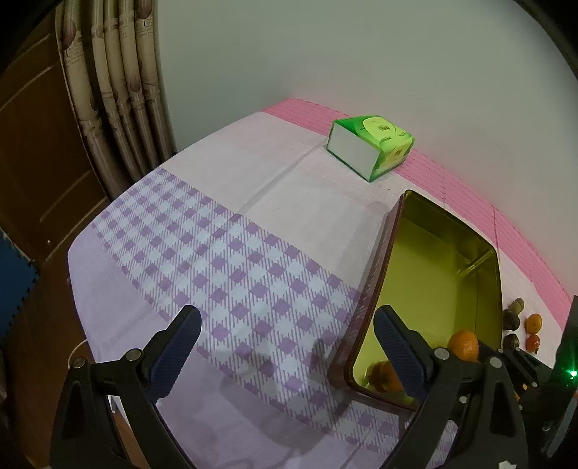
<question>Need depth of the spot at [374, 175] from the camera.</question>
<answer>12.3 inches.</answer>
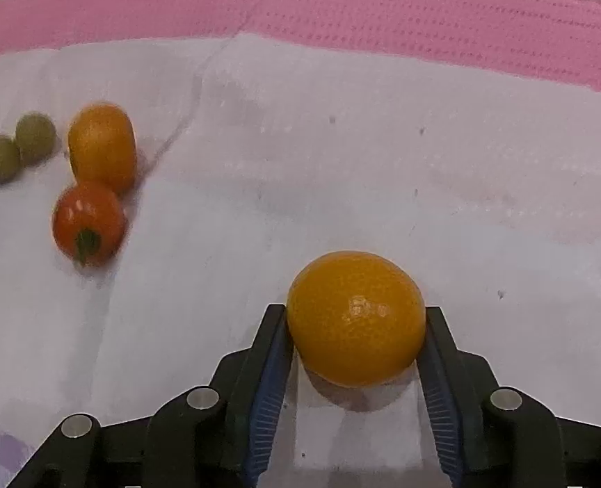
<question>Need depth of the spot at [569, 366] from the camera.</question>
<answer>4.9 inches.</answer>
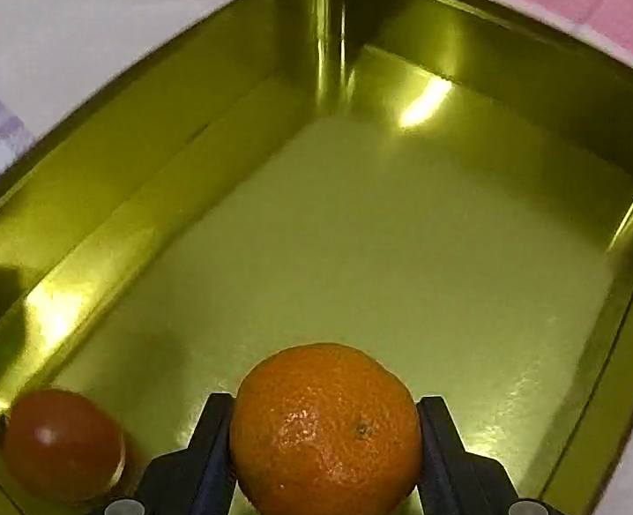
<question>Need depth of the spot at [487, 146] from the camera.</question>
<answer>8.2 inches.</answer>
